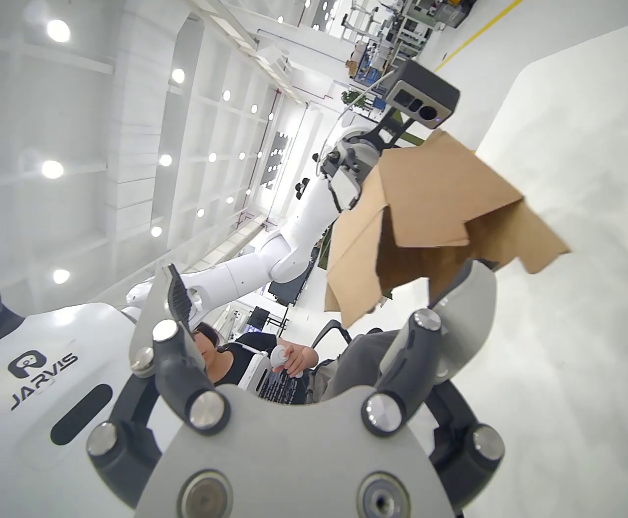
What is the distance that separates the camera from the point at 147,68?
356.3cm

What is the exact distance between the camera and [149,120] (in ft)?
12.861

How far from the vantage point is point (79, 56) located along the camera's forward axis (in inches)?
110.33

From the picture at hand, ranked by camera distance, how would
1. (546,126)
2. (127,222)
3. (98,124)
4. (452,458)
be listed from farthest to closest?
(127,222) → (98,124) → (546,126) → (452,458)

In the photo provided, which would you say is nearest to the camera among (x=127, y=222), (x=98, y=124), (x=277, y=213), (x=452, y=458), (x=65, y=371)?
(x=452, y=458)

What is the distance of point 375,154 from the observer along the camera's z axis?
276mm

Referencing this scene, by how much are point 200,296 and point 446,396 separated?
502mm

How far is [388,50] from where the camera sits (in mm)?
3678

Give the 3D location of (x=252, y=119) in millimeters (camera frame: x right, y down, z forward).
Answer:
(-1495, -3466, 6128)

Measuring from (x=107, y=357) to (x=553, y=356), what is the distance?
0.508 m

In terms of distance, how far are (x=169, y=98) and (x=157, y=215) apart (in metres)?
2.289

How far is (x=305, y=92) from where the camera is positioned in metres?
5.859

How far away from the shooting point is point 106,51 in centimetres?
305.6

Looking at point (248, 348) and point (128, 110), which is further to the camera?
point (128, 110)

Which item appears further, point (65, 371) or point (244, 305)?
point (244, 305)

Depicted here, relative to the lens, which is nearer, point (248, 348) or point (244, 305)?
point (248, 348)

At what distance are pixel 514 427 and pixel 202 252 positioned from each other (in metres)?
6.854

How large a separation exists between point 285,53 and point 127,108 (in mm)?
3082

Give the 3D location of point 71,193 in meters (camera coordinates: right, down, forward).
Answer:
(-3.704, -0.867, 3.386)

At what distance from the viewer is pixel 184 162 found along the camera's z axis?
190.08 inches

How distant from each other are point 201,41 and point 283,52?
5.036 feet

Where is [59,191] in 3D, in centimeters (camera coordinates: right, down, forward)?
(-375.6, -87.3, 322.6)

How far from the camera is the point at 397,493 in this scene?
0.146ft
